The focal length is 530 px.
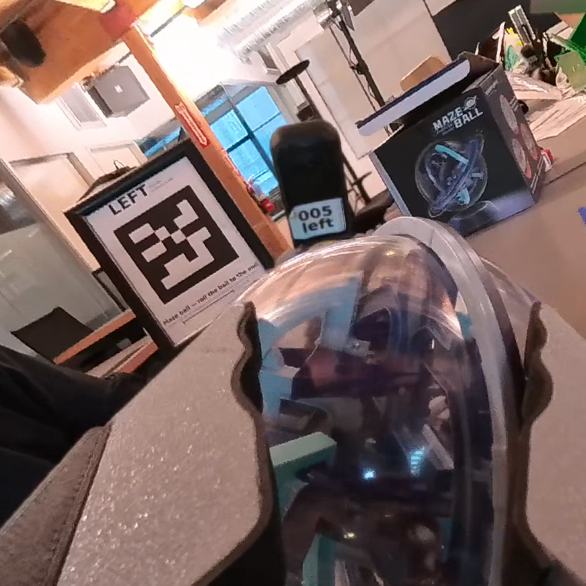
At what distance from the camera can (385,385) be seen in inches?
5.55

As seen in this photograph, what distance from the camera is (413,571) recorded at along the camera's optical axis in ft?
0.41

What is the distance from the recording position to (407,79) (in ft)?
6.58

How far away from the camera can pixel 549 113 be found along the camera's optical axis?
4.082 feet

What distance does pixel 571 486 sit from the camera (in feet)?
0.23

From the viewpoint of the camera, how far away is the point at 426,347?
13.8 centimetres

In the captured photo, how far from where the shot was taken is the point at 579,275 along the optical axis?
40.9cm

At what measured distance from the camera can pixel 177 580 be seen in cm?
6.6

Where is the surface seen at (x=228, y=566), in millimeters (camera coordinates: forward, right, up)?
(66, -8, -35)

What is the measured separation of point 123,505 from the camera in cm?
7.9
